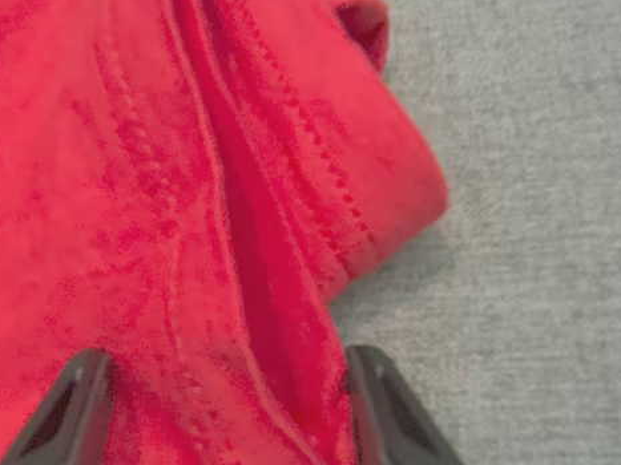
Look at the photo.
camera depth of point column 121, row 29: 0.10 m
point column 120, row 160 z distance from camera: 0.10 m
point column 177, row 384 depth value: 0.09 m
